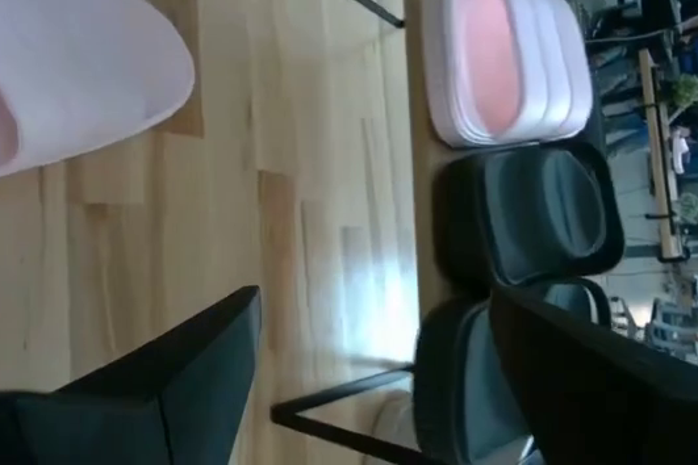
For the jaws to point directly at the pink slide at <53, 71>, the camera frame direction is up.
The lateral shift required before the jaws line up with the pink slide at <53, 71> is 13.7 cm left.
The approach depth from the fingertips to the pink slide at <53, 71> is about 10.0 cm.
